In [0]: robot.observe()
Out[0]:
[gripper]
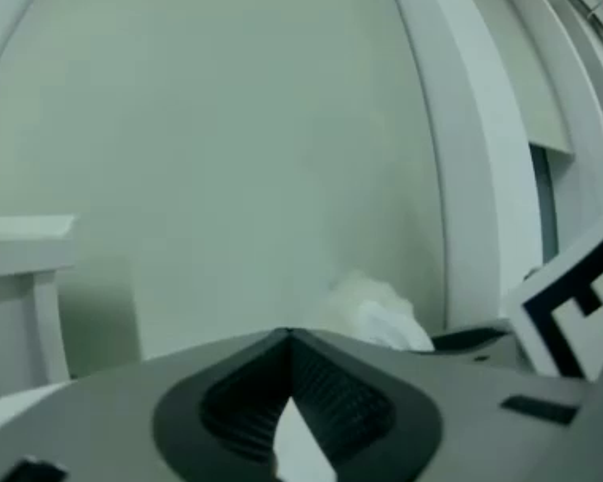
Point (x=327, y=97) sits 56.5cm from the camera.
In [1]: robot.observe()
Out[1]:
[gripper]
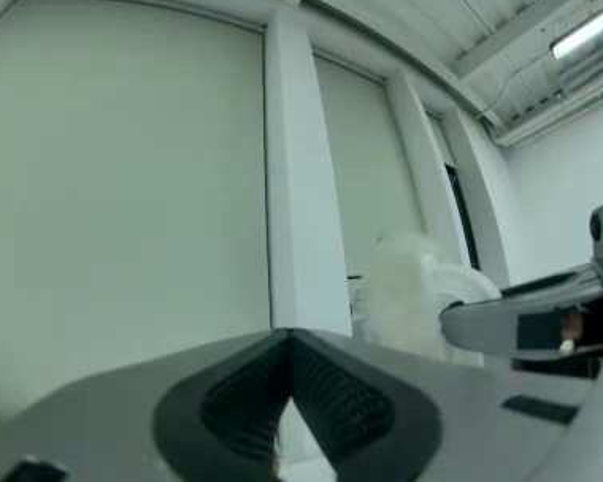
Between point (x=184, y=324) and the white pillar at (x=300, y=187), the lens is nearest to point (x=184, y=324).
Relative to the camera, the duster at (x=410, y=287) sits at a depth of 16.4cm.
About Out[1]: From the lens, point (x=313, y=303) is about 76.8cm away.
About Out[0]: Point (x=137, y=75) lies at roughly 46.8cm from the camera.
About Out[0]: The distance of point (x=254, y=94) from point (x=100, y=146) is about 41.6cm.
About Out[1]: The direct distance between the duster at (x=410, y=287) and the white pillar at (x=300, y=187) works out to 71.5cm.
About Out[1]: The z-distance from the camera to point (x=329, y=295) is 80.4cm.
